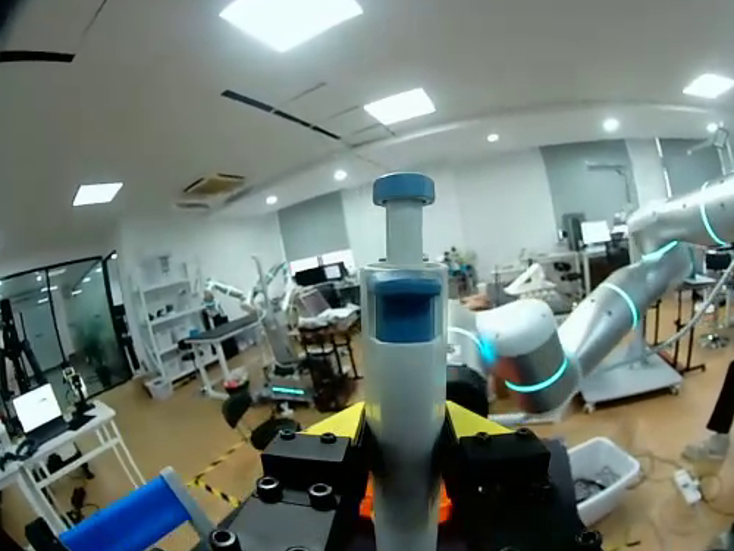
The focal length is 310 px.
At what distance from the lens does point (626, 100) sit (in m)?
2.321

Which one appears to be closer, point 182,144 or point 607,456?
point 607,456

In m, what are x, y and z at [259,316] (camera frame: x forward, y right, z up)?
(2.876, -1.048, -0.386)

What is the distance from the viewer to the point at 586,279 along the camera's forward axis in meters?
3.829

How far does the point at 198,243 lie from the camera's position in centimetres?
481.1

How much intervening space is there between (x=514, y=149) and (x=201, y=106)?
14.938 feet

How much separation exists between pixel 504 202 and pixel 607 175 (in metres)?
1.966

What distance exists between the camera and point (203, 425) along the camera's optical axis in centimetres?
248.9

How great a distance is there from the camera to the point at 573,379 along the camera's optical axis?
1.083 feet

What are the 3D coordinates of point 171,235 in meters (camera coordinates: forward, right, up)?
(4.332, -3.207, 0.666)

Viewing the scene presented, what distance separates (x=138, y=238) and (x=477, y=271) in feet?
18.083

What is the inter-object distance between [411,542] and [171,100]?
8.310ft

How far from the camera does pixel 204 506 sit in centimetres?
134.6

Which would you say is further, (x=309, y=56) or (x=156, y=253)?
(x=156, y=253)

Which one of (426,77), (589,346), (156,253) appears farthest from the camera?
(156,253)

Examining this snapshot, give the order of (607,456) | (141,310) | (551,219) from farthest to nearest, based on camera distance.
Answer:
(551,219)
(141,310)
(607,456)

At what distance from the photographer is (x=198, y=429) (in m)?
2.393

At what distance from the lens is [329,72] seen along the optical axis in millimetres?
1985

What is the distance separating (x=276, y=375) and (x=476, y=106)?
348.0cm

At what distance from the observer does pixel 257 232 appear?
612.5 cm

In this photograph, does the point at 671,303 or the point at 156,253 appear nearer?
the point at 671,303

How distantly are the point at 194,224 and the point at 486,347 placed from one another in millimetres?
5511

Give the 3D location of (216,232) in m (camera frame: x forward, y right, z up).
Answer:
(5.185, -2.750, 0.785)
